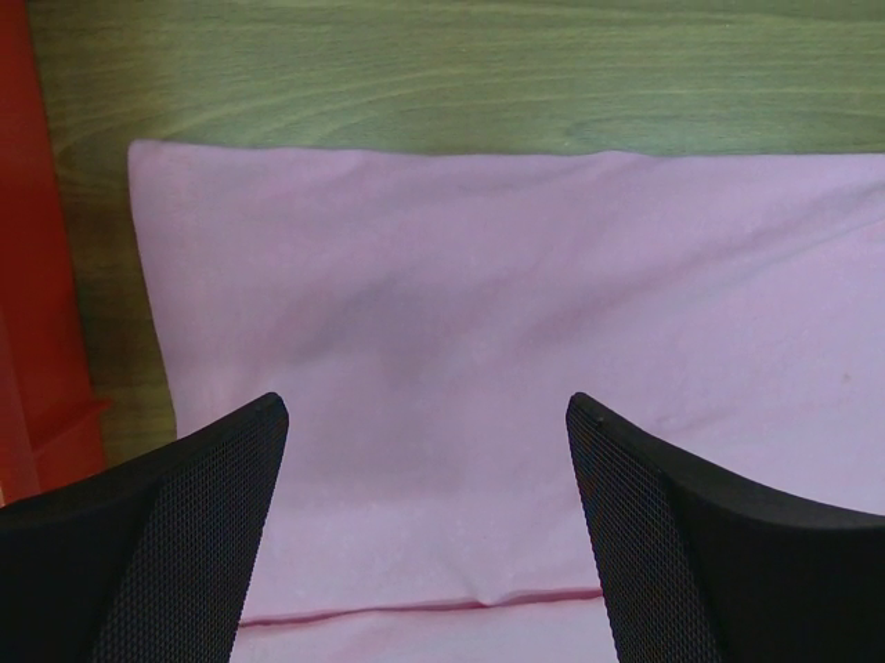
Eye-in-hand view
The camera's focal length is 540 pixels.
How far is the pink cloth @ column 425, row 303 in front of your fingers, counting only the gripper's forward direction? Tell me briefly.
Roughly 68 millimetres ahead of the tips.
